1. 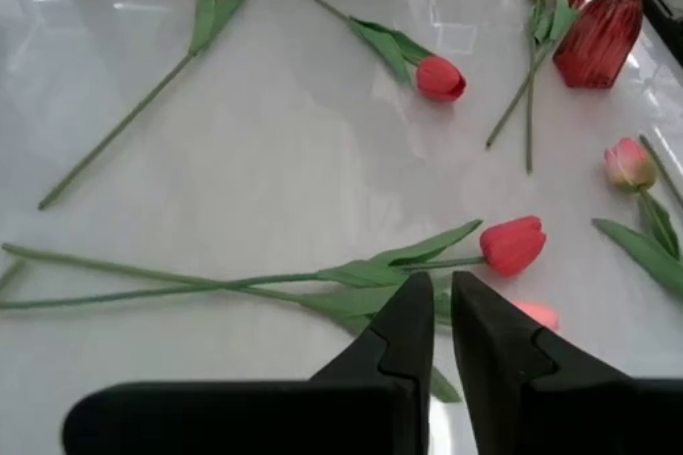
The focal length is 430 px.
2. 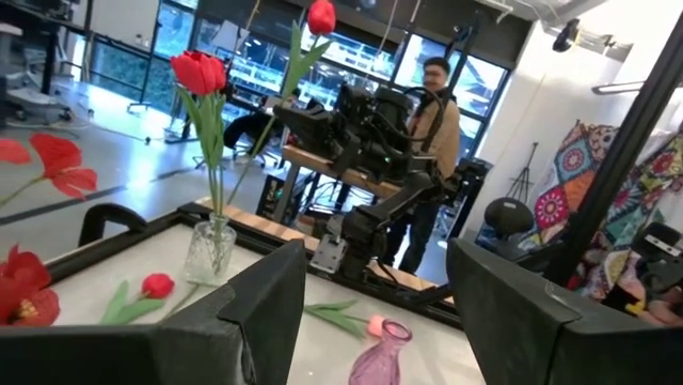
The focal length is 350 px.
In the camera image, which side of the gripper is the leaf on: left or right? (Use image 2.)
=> left
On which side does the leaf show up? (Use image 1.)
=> right
